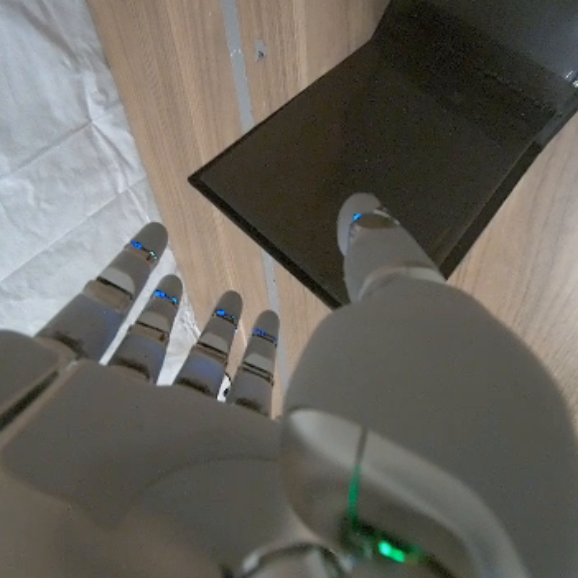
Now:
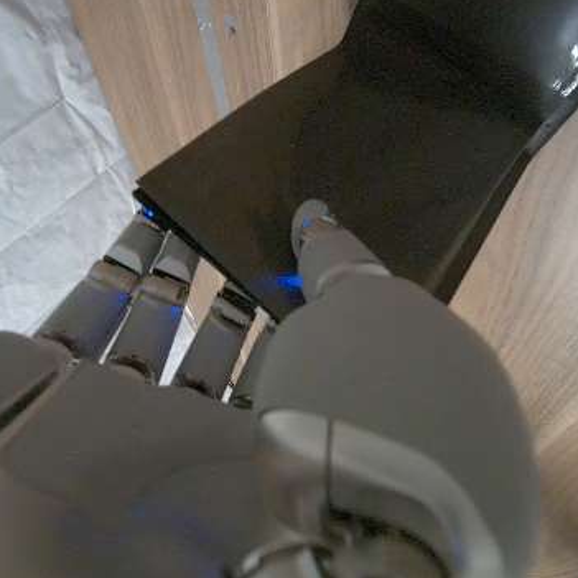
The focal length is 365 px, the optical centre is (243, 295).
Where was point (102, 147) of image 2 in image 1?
[124, 168]
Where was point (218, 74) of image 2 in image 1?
[244, 95]
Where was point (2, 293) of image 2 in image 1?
[22, 306]
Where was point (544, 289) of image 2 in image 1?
[560, 283]
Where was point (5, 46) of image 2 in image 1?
[42, 73]
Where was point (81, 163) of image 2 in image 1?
[103, 183]
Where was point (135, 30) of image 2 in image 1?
[165, 58]
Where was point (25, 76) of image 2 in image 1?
[58, 100]
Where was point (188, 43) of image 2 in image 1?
[216, 68]
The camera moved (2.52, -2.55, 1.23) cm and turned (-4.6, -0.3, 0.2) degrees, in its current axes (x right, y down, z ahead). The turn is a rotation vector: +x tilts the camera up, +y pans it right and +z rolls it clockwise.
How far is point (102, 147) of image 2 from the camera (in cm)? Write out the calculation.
Same point in image 1: (124, 168)
Lens distortion: small, but non-square pixels can throw off triangulation
Depth by eye ≈ 56.0 cm
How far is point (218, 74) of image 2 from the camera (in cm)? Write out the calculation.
Same point in image 1: (244, 95)
Lens distortion: small, but non-square pixels can throw off triangulation
Depth by eye ≈ 34.1 cm
